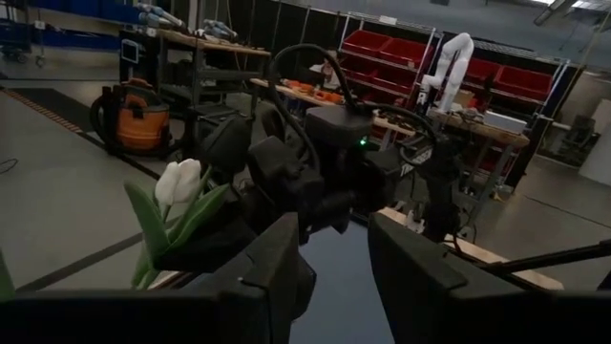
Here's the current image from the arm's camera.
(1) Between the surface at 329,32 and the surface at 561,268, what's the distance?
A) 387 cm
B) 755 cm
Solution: A
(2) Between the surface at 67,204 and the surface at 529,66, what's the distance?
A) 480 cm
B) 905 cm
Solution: A
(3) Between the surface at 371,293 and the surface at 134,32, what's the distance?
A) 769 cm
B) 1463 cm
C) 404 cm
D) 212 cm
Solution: C
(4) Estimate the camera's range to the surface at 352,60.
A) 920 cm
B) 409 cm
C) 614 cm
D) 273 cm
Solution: B
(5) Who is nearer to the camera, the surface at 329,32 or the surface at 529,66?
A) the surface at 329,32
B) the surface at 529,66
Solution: B
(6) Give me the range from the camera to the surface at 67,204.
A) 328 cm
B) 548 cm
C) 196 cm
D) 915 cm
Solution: C
